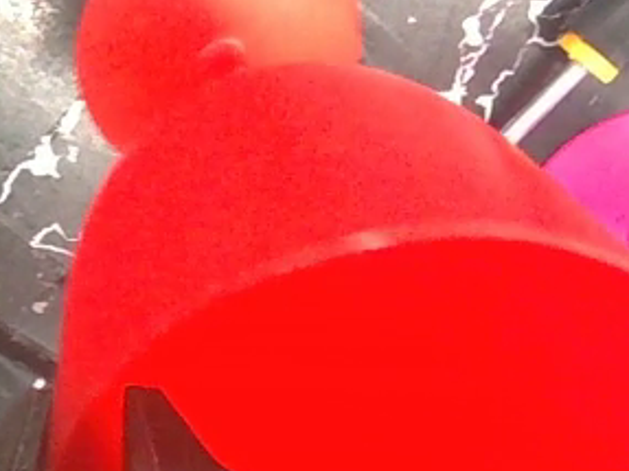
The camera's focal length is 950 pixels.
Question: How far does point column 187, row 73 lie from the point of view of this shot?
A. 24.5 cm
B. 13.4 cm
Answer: A

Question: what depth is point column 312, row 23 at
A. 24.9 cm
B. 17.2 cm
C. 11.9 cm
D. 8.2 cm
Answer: A

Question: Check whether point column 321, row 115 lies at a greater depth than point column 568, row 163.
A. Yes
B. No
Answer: B

